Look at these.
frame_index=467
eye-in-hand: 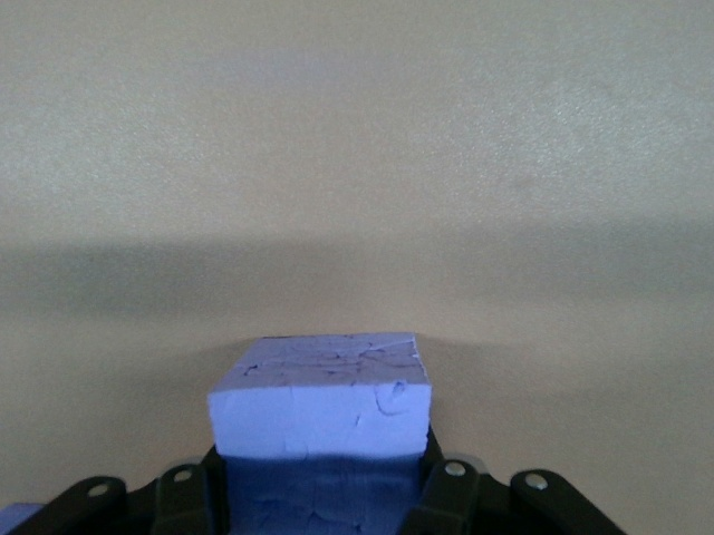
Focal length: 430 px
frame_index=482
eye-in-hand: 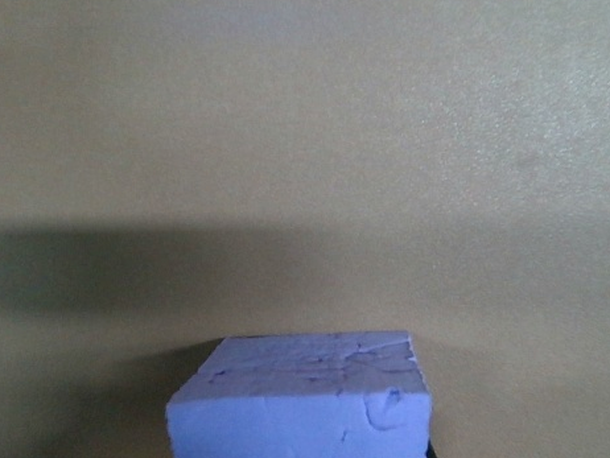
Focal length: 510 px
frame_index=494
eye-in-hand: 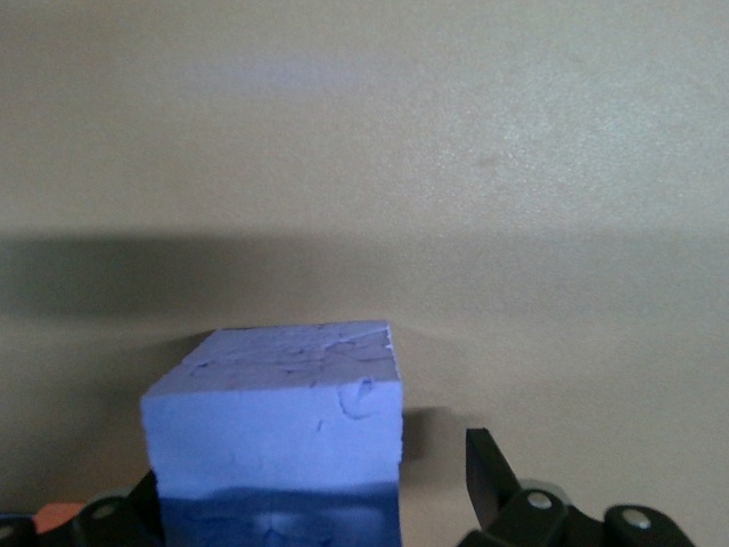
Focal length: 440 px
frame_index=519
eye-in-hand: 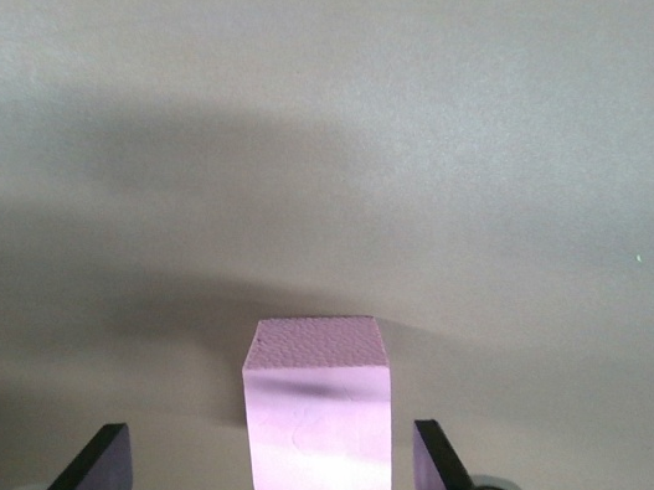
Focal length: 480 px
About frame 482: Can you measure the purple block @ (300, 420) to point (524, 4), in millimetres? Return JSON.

{"answer_mm": 141}

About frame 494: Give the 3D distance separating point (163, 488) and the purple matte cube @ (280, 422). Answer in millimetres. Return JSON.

{"answer_mm": 34}

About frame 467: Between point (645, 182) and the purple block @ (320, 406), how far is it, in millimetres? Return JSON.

{"answer_mm": 146}

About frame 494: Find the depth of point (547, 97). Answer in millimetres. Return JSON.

{"answer_mm": 151}

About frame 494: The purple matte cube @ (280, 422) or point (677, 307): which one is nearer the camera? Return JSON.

{"answer": "purple matte cube @ (280, 422)"}

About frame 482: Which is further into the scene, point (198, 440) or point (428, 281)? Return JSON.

{"answer": "point (428, 281)"}

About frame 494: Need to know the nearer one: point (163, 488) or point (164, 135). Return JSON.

{"answer": "point (163, 488)"}

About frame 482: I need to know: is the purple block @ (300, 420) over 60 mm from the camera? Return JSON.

{"answer": true}

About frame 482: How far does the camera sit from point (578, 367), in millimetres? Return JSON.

{"answer_mm": 166}

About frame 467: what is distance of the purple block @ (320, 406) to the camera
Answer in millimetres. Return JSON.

{"answer_mm": 116}

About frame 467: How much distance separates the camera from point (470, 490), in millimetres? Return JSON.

{"answer_mm": 104}

